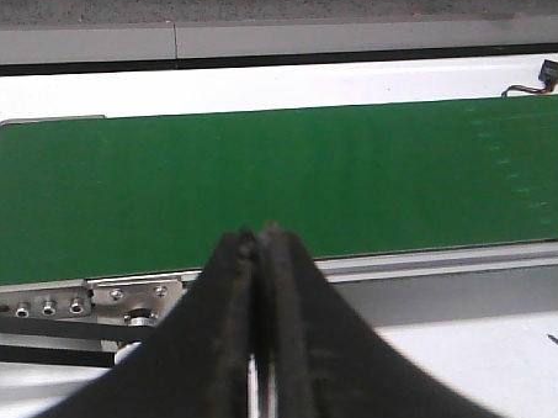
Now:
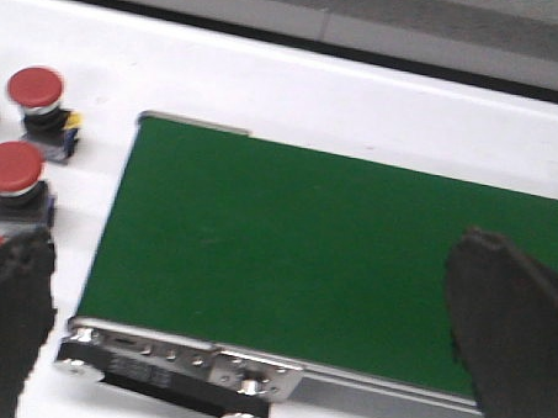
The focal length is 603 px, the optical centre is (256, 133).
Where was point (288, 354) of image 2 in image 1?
[166, 273]
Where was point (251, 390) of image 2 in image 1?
[139, 324]
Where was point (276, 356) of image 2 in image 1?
[155, 278]
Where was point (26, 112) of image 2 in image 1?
out of view
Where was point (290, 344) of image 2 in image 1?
[167, 265]
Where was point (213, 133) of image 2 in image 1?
[70, 124]
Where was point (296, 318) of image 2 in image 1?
[170, 244]
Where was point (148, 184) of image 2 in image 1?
[8, 175]
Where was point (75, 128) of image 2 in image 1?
out of view
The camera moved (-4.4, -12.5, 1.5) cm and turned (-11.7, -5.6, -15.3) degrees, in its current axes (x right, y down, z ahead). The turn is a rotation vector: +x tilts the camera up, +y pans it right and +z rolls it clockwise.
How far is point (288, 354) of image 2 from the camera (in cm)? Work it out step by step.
Match in image 1: (166, 273)
Lens distortion: small
With the camera's turn undone = (166, 273) rotated by (11.7, 5.6, 15.3) degrees = (210, 128)
Parallax in y = 128 - 354 = -226 px
Pixels from centre = 128 - 133 = -5 px
Depth = (focal length · move down - pixels from centre · move ahead) / parallax = (603 · (-12.5) - (-5) · 1.5) / (-226) = (-7537.5 - (-7.5)) / (-226) = -7530 / (-226) = 33.3 cm
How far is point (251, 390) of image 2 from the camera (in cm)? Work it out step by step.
Match in image 1: (139, 324)
Lens distortion: small
With the camera's turn undone = (139, 324) rotated by (11.7, 5.6, 15.3) degrees = (174, 167)
Parallax in y = 167 - 390 = -223 px
Pixels from centre = 167 - 133 = 34 px
Depth = (focal length · move down - pixels from centre · move ahead) / parallax = (603 · (-12.5) - 34 · 1.5) / (-223) = (-7537.5 - 51) / (-223) = -7588.5 / (-223) = 34.0 cm
